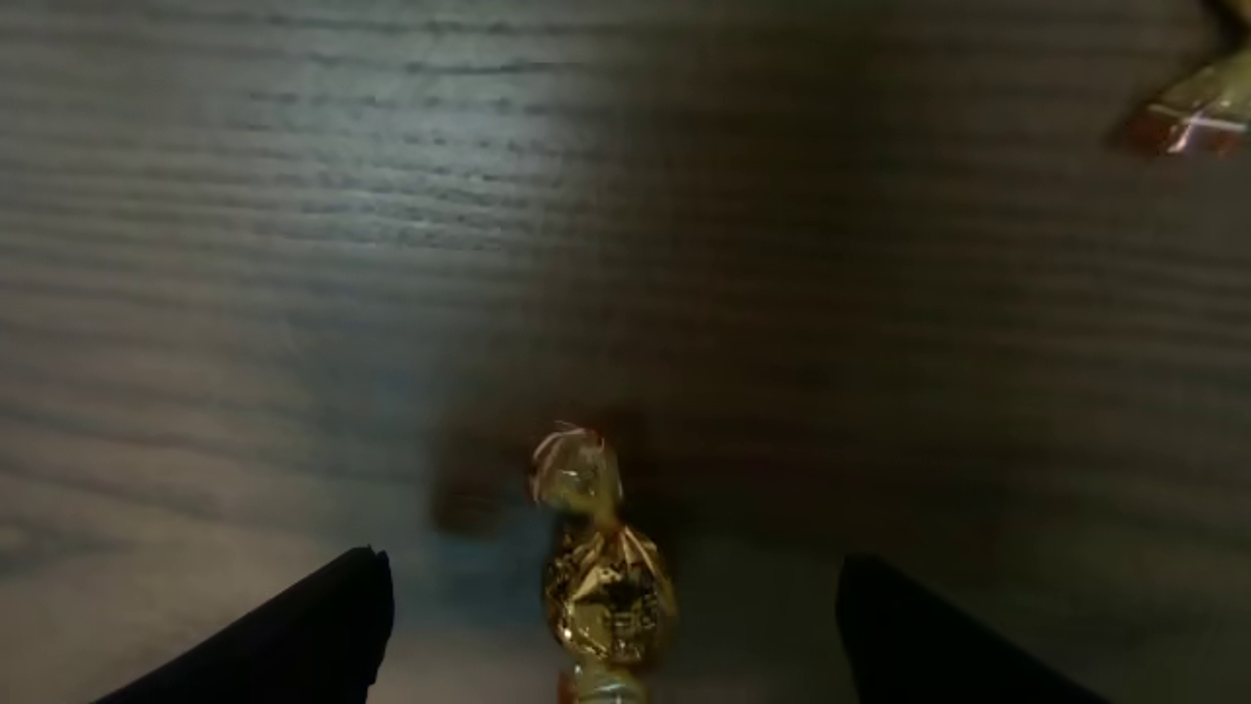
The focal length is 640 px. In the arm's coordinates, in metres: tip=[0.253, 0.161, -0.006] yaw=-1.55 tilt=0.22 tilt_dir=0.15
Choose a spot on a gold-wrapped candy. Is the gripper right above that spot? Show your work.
Gold-wrapped candy: pixel (601, 573)
Where the gripper would land: (625, 542)
Gap right in the image ≈ -0.004 m
Gap up in the image ≈ -0.005 m
Image right, in the arm's axes = (cos(yaw), sin(yaw)) = (cos(-1.55), sin(-1.55)) = (0.021, -1.000)
Image up, in the arm's axes = (-sin(yaw), cos(yaw)) = (1.000, 0.021)
Move = gap right × image right + gap up × image up = -0.004 × (0.021, -1.000) + (-0.005) × (1.000, 0.021) = (-0.005, 0.004) m
Target = tip + move = (0.253, 0.161) + (-0.005, 0.004) = (0.248, 0.165) m
Length of the move = √((-0.005)² + 0.004²) = 0.006 m
Lined up (within 0.02 m)? 0.006 < 0.02, so yes
